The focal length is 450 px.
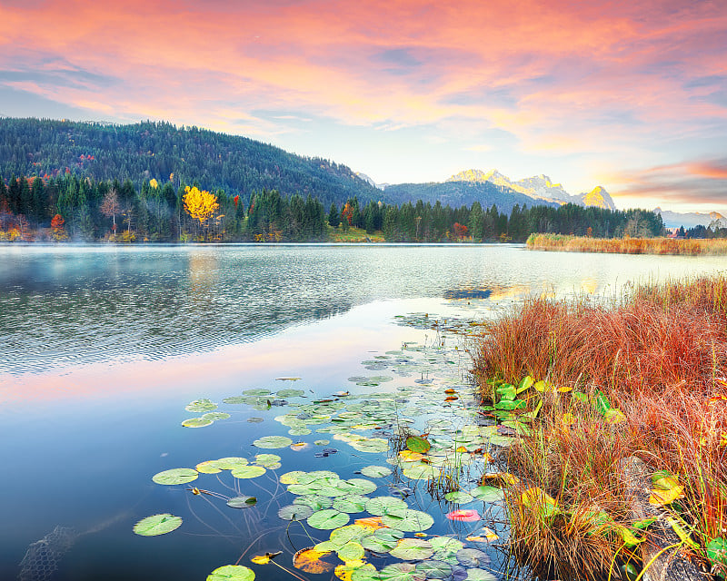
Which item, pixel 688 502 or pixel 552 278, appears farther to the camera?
pixel 552 278

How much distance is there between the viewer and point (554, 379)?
6035 millimetres

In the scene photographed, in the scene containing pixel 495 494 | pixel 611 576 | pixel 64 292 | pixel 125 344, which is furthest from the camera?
pixel 64 292

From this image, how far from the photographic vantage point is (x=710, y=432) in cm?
332

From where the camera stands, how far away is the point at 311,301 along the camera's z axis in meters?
16.3

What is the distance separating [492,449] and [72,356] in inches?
314

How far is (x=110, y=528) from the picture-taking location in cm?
360

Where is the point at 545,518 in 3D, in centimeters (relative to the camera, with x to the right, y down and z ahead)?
(136, 171, 333)

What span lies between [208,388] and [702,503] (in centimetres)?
620

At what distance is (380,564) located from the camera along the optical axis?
309 cm

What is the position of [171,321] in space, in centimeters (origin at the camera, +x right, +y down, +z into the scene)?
(-524, 85, 1213)

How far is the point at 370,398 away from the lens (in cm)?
653

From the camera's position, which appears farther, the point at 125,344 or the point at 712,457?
the point at 125,344

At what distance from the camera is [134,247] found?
226 feet

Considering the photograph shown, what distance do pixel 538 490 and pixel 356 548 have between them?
1452 mm

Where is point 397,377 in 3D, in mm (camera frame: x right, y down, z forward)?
(591, 1504, 7715)

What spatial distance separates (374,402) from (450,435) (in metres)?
1.40

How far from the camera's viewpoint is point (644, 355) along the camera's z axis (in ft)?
20.4

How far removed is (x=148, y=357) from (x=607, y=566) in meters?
8.13

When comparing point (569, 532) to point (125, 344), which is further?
point (125, 344)

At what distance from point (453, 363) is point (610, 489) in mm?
5134

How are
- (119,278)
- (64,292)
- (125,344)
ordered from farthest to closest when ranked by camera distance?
(119,278) → (64,292) → (125,344)

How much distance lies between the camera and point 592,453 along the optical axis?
3.79 metres
